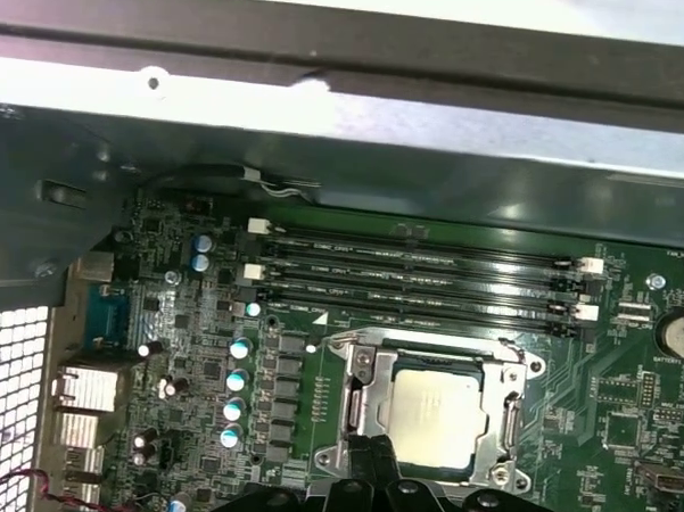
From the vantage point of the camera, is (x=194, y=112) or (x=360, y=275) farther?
(x=360, y=275)

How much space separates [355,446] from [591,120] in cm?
11.7

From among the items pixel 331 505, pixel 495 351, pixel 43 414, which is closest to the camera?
pixel 331 505

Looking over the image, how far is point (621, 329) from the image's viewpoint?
8.40 inches

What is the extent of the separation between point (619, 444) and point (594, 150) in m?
0.20

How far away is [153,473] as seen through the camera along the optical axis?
0.21m

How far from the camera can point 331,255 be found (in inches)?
8.32

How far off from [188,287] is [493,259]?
0.474 feet

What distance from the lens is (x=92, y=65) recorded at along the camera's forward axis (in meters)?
0.07

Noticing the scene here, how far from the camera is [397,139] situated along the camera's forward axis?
0.07 m

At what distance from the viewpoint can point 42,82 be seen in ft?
0.21

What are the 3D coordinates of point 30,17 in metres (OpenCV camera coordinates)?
(-0.045, -0.034, 0.064)

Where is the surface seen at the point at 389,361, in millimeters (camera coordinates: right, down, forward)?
(22, 48, 205)

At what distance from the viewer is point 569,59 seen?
0.209ft

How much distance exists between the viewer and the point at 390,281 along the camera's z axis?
211 mm

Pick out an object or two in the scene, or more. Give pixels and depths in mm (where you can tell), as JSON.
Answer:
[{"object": "green motherboard", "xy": [608, 410], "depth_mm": 212}, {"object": "thin wire lever", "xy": [511, 424]}]

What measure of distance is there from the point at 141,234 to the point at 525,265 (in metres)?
0.18

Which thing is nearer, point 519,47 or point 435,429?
point 519,47
